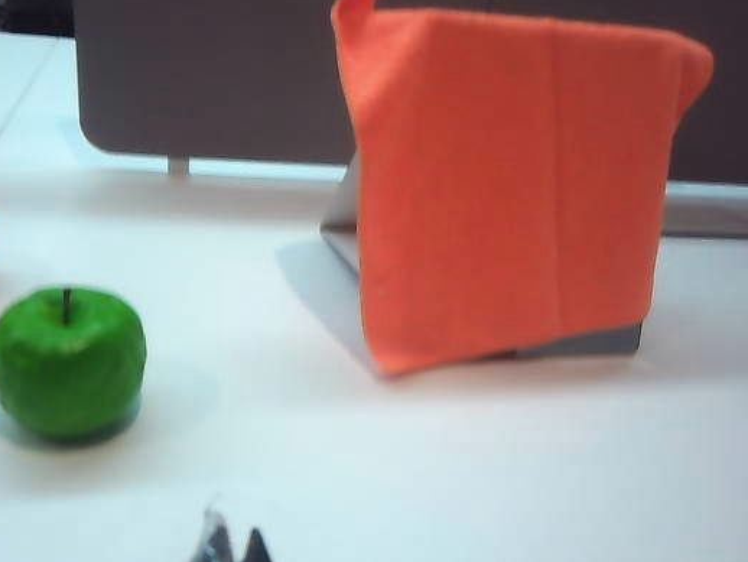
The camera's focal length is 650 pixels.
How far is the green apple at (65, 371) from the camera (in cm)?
33.8
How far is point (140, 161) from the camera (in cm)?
75.2
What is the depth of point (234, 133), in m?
0.709
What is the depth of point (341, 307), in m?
0.519
